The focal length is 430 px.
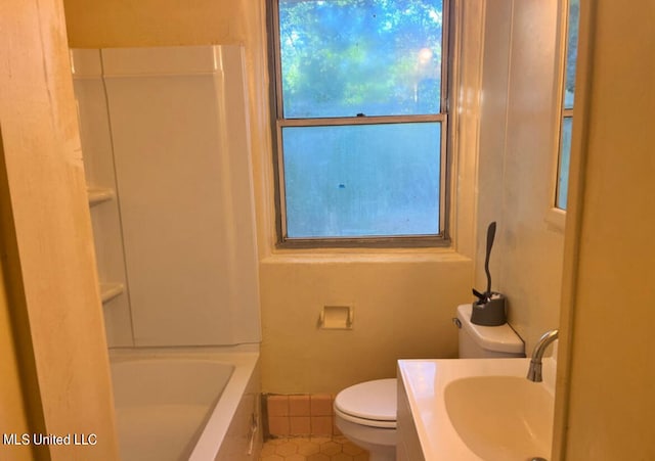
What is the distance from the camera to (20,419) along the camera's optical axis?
0.47 meters

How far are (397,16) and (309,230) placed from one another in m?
1.06

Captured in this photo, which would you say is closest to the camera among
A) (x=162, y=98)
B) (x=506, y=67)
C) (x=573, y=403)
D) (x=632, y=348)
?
(x=632, y=348)

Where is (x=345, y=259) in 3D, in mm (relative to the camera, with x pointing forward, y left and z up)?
(2012, -84, -134)

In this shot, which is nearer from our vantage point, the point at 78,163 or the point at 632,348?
the point at 632,348

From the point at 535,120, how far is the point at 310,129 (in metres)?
1.03

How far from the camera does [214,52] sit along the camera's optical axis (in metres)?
1.78

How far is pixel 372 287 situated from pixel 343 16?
1.24m

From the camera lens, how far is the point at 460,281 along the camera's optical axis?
1975mm

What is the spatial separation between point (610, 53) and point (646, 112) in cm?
9

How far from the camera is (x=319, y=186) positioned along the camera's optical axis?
6.81ft

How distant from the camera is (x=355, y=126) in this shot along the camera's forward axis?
2012mm

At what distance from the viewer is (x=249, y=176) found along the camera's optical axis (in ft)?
6.20

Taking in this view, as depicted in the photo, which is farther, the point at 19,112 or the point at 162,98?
the point at 162,98

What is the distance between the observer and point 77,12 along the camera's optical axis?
183 cm

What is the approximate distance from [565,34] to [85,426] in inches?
53.5

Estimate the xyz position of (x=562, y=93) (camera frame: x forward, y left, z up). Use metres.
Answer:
(1.16, -0.63, 0.37)

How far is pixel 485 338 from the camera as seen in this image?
1.44 meters

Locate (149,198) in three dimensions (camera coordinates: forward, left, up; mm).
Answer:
(1918, 794, 142)

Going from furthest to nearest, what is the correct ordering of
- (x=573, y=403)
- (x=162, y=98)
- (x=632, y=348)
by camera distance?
1. (x=162, y=98)
2. (x=573, y=403)
3. (x=632, y=348)

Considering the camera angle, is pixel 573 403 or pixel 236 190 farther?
pixel 236 190

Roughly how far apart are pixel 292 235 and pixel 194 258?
1.56ft

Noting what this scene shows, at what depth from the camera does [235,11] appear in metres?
1.78
